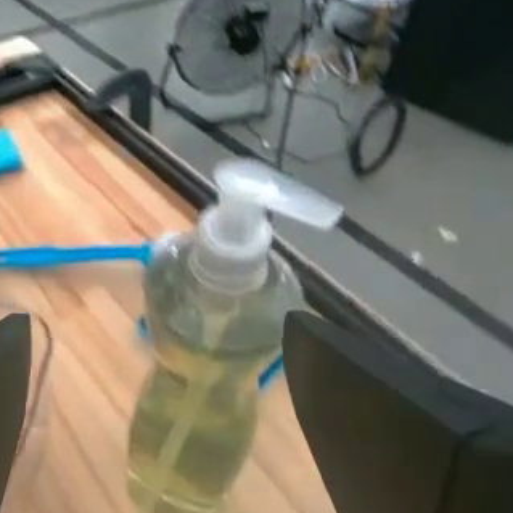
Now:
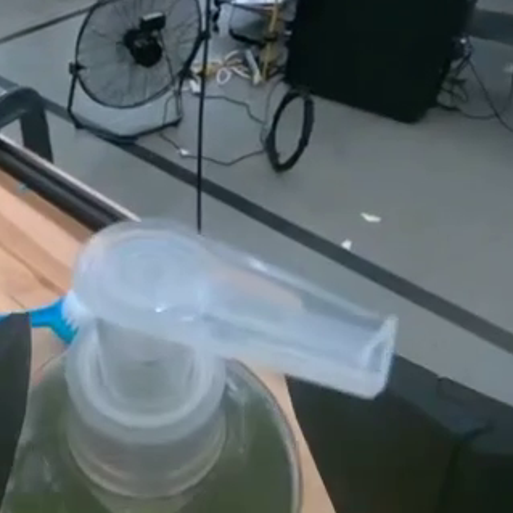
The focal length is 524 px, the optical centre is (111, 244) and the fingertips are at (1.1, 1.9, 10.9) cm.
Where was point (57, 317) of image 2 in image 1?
[145, 253]
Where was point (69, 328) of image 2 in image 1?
[155, 261]
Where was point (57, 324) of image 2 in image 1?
[145, 257]
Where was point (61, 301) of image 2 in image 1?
[150, 244]
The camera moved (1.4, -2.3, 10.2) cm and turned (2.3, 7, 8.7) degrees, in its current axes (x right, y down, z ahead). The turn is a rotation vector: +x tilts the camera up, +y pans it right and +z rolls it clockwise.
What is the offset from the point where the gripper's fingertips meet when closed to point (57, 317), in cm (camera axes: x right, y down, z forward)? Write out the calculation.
Match in image 1: (145, 253)
Lens distortion: small
Corrected for the turn = (145, 253) rotated by (-2.3, -7, -8.7) degrees = (84, 274)
Parallax in y = 274 - 317 = -43 px
Pixels from centre = 274 - 244 = 30 px
Depth = (focal length × move down - pixels from centre × move ahead) / parallax = (524 × (-2.3) - 30 × 10.2) / (-43) = (-1205.2 - 306) / (-43) = -1511.2 / (-43) = 35.1 cm
Right of the camera = (x - centre x) × depth / focal length = (57 - 111) × 35.1 / 524 = -3.6 cm
Down from the camera = (y - centre y) × depth / focal length = (317 - 244) × 35.1 / 524 = 4.9 cm
Offset = (right, down, depth) - fingertips = (-3.6, 4.9, 35.1) - (1.1, 1.9, 10.9) = (-4.7, 3.0, 24.2) cm
If I closed now, would that point be between the fingertips? no
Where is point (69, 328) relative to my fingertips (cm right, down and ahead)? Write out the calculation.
Match in image 1: (155, 261)
Lens distortion: small
Corrected for the turn = (155, 261) rotated by (-2.3, -7, -8.7) degrees = (95, 280)
Parallax in y = 280 - 328 = -48 px
Pixels from centre = 280 - 244 = 36 px
Depth = (focal length × move down - pixels from centre × move ahead) / parallax = (524 × (-2.3) - 36 × 10.2) / (-48) = (-1205.2 - 367.2) / (-48) = -1572.4 / (-48) = 32.8 cm
Right of the camera = (x - centre x) × depth / focal length = (69 - 111) × 32.8 / 524 = -2.6 cm
Down from the camera = (y - centre y) × depth / focal length = (328 - 244) × 32.8 / 524 = 5.3 cm
Offset = (right, down, depth) - fingertips = (-2.6, 5.3, 32.8) - (1.1, 1.9, 10.9) = (-3.7, 3.4, 21.9) cm
If I closed now, would that point be between the fingertips? no
